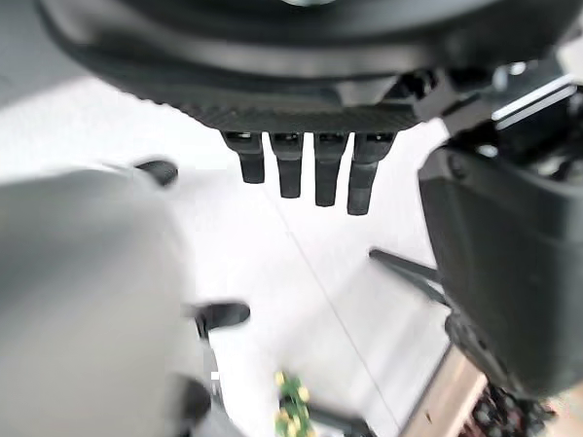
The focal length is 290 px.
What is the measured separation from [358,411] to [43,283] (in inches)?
31.10

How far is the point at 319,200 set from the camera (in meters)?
0.18

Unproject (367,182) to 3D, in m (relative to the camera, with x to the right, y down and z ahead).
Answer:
(0.042, -0.020, 0.162)

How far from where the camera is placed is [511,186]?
4.8 cm

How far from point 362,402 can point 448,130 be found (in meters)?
0.85

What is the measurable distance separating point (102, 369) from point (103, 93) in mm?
517

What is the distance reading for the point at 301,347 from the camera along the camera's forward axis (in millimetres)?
668

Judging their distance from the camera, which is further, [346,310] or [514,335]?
[346,310]

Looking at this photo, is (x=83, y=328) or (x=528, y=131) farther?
(x=83, y=328)

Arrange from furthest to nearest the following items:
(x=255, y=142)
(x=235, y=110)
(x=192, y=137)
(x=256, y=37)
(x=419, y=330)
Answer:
(x=419, y=330), (x=192, y=137), (x=255, y=142), (x=235, y=110), (x=256, y=37)

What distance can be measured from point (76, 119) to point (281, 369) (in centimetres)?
62.3

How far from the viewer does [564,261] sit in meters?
0.05

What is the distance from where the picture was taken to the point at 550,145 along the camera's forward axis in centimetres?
4.7

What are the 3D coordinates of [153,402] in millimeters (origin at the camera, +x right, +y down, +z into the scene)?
(-77, 102, 163)

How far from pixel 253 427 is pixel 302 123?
74.8cm

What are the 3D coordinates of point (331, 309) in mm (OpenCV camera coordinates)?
(94, 214, 688)

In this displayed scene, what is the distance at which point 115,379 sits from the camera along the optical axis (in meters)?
0.16

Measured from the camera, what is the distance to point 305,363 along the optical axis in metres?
0.67

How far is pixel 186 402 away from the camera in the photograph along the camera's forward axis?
0.17 metres

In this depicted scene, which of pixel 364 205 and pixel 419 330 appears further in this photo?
pixel 419 330

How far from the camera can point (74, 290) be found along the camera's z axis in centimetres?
17.7

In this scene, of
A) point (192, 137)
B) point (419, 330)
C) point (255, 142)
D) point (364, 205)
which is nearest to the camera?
point (255, 142)

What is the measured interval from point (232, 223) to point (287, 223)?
119 mm
